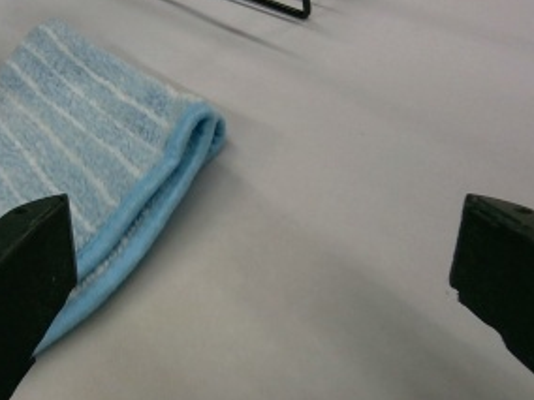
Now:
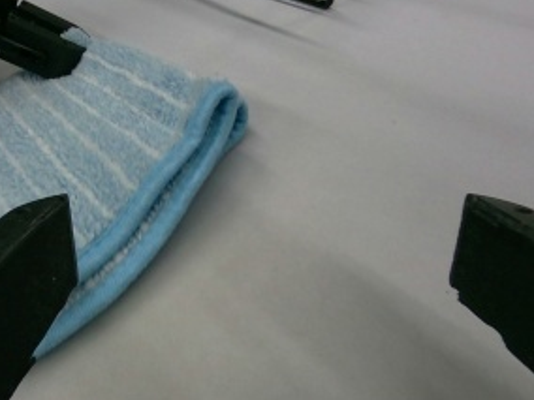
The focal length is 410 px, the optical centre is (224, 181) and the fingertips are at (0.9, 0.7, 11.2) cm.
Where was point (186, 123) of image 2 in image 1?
[166, 144]
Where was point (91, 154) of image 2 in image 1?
[75, 169]
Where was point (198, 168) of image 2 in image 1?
[176, 186]
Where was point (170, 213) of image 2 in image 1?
[148, 228]
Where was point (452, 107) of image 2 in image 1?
[424, 118]
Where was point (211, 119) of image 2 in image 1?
[190, 139]
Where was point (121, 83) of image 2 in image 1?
[105, 97]
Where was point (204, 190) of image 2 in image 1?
[181, 206]
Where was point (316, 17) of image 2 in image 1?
[295, 28]
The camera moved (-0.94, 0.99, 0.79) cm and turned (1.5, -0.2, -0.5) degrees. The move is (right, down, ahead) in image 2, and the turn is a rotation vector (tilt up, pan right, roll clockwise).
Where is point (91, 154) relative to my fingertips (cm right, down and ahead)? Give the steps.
Match in image 1: (75, 169)
Lens distortion: small
With the camera's turn undone = (75, 169) rotated by (-1.5, 0.2, 0.5) degrees = (77, 178)
Parallax in y = 178 − 154 = 24 px
Pixels from centre = 178 − 181 = -3 px
Depth = (focal length × move down − pixels from centre × move ahead) / parallax = (410 × 0.99 − (-3) × 0.79) / 24 = (405.9 − (-2.37)) / 24 = 408.27 / 24 = 17.0 cm
Right of the camera = (x − centre x) × depth / focal length = (91 − 224) × 17.0 / 410 = -5.5 cm
Down from the camera = (y − centre y) × depth / focal length = (154 − 181) × 17.0 / 410 = -1.1 cm
Offset = (right, down, depth) − fingertips = (-5.5, -1.1, 17.0) − (0.9, 0.7, 11.2) = (-6.4, -1.8, 5.8) cm
Is that point where the fingertips would close? no
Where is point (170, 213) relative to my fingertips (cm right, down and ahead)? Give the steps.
Match in image 1: (148, 228)
Lens distortion: small
With the camera's turn undone = (148, 228) rotated by (-1.5, 0.2, 0.5) degrees = (149, 238)
Parallax in y = 238 − 213 = 25 px
Pixels from centre = 238 − 181 = 57 px
Depth = (focal length × move down − pixels from centre × move ahead) / parallax = (410 × 0.99 − 57 × 0.79) / 25 = (405.9 − 45.03) / 25 = 360.87 / 25 = 14.4 cm
Right of the camera = (x − centre x) × depth / focal length = (170 − 224) × 14.4 / 410 = -1.9 cm
Down from the camera = (y − centre y) × depth / focal length = (213 − 181) × 14.4 / 410 = 1.1 cm
Offset = (right, down, depth) − fingertips = (-1.9, 1.1, 14.4) − (0.9, 0.7, 11.2) = (-2.8, 0.4, 3.2) cm
Is that point where the fingertips would close? no
